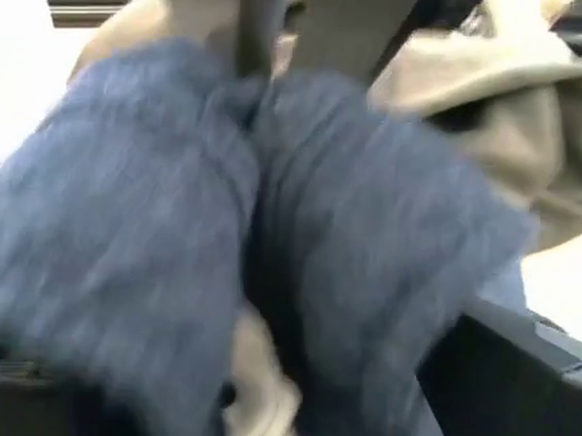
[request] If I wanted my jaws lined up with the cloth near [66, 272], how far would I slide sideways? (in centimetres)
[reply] Close to 3.4 cm to the left.
